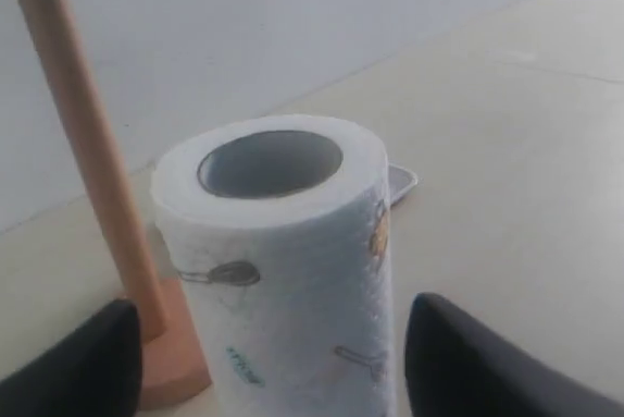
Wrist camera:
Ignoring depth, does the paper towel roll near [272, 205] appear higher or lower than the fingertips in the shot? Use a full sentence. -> The paper towel roll near [272, 205] is higher in the shot.
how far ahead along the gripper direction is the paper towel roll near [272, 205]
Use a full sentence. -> Along where the gripper points, the separation between its tips and the paper towel roll is 5.2 cm.
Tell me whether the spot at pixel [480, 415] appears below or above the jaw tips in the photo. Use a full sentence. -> The spot at pixel [480, 415] appears below the jaw tips in the photo.
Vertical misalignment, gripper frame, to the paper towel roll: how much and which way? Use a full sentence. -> In the end effector frame, the vertical misalignment between the approach axis and the paper towel roll is 1.8 cm up.
